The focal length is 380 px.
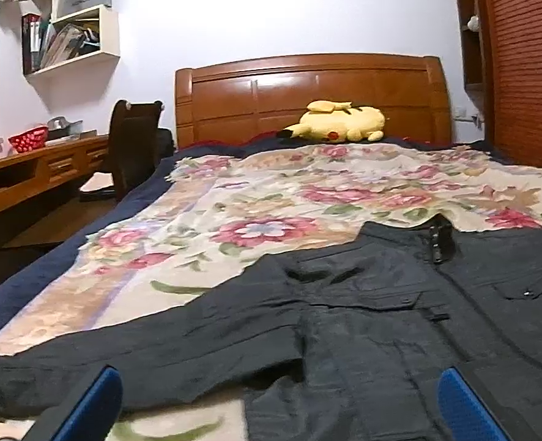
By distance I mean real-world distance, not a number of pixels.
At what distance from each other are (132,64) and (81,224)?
113.0 cm

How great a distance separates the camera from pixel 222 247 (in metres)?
0.667

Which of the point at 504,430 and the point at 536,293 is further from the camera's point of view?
the point at 536,293

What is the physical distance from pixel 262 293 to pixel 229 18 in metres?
1.851

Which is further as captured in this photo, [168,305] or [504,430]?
[168,305]

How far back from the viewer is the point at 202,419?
0.896 feet

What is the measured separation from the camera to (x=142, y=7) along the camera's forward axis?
5.910 feet

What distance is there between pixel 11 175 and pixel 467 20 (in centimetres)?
234.7

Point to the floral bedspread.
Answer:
(285, 195)

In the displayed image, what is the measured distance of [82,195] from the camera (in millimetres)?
1503

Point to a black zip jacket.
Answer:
(438,342)

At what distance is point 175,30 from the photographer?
1.842 m

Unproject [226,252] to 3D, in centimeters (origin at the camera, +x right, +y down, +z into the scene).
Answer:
(-7.6, 5.4, 63.6)

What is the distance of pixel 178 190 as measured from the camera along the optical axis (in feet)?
3.992

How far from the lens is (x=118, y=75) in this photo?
1.913m

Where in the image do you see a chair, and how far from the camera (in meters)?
(133, 146), 1.330 meters

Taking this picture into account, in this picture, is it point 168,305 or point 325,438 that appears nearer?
point 325,438

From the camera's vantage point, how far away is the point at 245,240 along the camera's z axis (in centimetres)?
69.2

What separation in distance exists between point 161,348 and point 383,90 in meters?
1.802

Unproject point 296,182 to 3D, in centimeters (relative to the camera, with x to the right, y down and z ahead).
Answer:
(8.3, -12.3, 120.3)
